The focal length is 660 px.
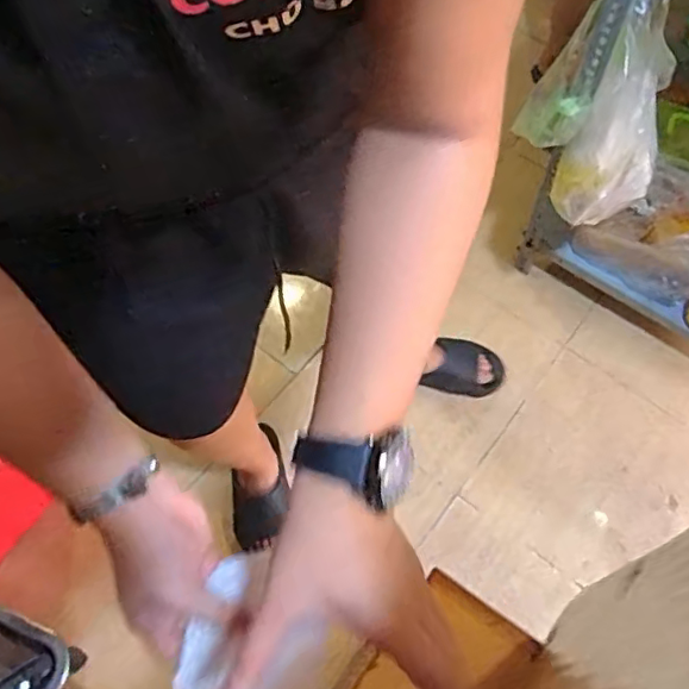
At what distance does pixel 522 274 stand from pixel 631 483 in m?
0.49

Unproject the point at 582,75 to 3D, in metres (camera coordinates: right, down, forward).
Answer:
(0.368, -0.414, 0.974)

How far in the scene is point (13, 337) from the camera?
428mm

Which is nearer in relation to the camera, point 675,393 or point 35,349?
point 35,349

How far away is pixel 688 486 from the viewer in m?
1.20

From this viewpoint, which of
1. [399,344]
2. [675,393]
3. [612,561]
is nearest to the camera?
[399,344]

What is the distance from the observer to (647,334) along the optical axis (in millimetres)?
1338

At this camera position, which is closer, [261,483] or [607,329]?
[261,483]

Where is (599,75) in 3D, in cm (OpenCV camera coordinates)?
(37.8, -39.8, 93.3)

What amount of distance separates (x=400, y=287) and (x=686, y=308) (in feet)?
3.52

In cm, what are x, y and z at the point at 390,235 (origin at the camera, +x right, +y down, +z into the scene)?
(2.8, -6.3, 37.8)

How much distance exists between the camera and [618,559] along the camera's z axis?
1155 mm

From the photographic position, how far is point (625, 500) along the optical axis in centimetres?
120.7

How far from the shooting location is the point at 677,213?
4.080 ft

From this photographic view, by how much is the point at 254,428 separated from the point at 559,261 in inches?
28.56

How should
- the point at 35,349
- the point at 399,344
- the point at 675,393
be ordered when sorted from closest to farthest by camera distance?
the point at 399,344, the point at 35,349, the point at 675,393

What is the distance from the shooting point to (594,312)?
136.8 cm

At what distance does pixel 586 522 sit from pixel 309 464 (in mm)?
971

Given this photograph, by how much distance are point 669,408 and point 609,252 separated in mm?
338

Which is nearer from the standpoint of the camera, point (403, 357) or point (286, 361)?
point (403, 357)

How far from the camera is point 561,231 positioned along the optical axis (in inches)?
53.45

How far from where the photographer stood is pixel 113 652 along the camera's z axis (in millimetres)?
1270

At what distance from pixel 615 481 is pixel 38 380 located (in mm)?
1087
